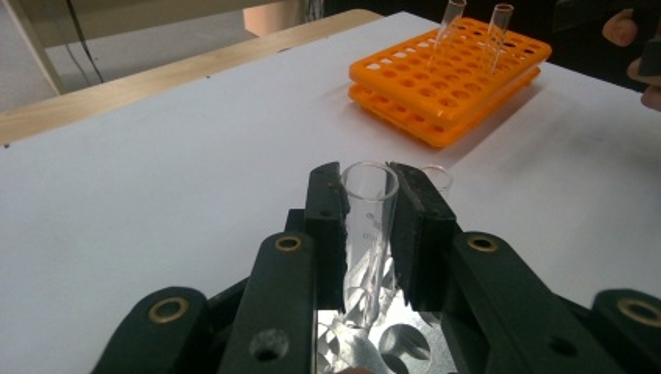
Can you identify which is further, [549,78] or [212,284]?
[549,78]

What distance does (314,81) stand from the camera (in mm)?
413

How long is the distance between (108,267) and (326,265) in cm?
20.2

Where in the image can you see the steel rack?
(390, 345)

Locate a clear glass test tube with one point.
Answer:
(370, 234)

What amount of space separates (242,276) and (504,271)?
0.611ft

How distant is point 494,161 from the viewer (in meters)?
0.32

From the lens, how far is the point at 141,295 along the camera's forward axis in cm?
20.7

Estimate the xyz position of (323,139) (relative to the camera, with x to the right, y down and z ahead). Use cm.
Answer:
(-0.7, -4.7, 33.1)

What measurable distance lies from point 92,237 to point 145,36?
2.29 metres

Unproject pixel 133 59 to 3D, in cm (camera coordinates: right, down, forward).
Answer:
(-108.0, -69.9, 184.1)

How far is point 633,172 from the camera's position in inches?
12.60

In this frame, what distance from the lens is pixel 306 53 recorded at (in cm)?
46.6

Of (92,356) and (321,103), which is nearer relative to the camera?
(92,356)

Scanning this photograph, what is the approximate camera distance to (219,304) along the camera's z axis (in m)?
0.07

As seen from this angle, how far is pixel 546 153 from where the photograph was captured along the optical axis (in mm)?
335

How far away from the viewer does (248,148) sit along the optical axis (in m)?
0.31

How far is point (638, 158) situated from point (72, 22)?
156.6 cm

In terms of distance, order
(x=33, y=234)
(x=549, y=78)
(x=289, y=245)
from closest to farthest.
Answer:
(x=289, y=245), (x=33, y=234), (x=549, y=78)
